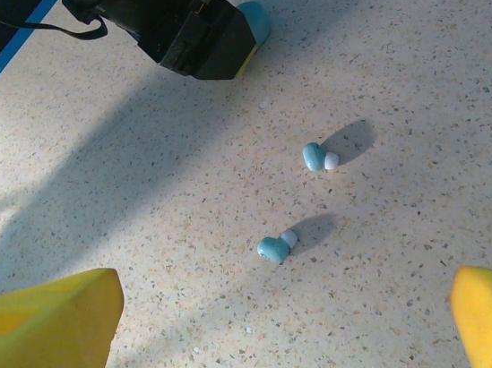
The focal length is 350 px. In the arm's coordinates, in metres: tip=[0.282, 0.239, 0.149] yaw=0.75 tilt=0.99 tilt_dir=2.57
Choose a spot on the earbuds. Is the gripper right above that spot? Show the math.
Earbuds: at (314, 156)
Spot straight below the gripper: (367, 315)
Gap right in the picture ≈ -0.022 m
Gap up in the picture ≈ 0.104 m
Picture right, in the arm's axes = (cos(yaw), sin(yaw)) = (cos(0.75), sin(0.75)) = (0.732, 0.682)
Picture up, in the arm's axes = (-sin(yaw), cos(yaw)) = (-0.682, 0.732)
Move = gap right * picture right + gap up * picture up = -0.022 * (0.732, 0.682) + 0.104 * (-0.682, 0.732) = (-0.087, 0.061) m
New position = tip + move = (0.282, 0.239) + (-0.087, 0.061) = (0.195, 0.300) m
Distance to move = sqrt((-0.087)^2 + 0.061^2) = 0.106 m
Lined up (within 0.02 m)? 0.106 >= 0.02, so no
